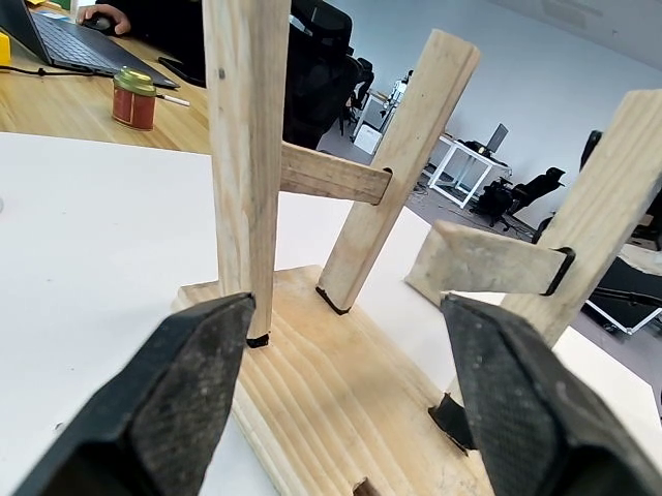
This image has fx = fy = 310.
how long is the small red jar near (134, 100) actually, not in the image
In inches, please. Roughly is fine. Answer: 3 in
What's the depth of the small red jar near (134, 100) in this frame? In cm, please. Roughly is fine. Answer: 44 cm
